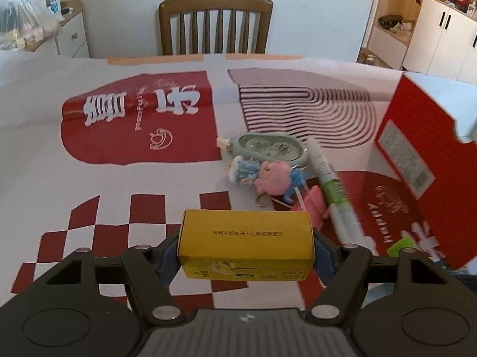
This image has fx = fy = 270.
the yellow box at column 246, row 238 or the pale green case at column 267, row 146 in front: the yellow box
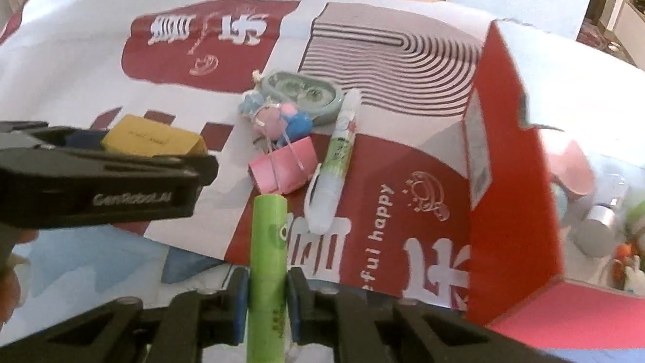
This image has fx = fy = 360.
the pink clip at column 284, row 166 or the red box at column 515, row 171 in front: the red box
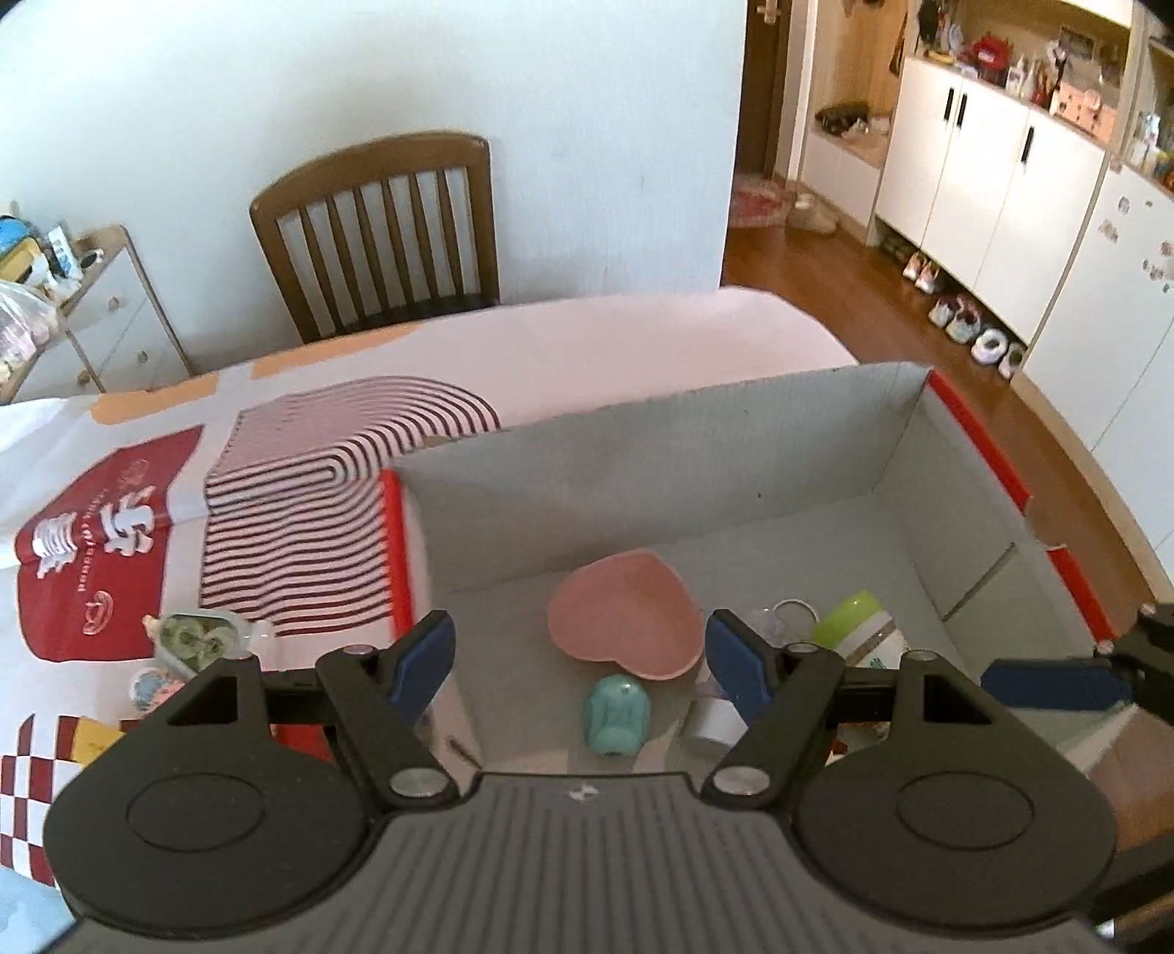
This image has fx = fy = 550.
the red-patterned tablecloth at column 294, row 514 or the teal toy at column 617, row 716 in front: the teal toy
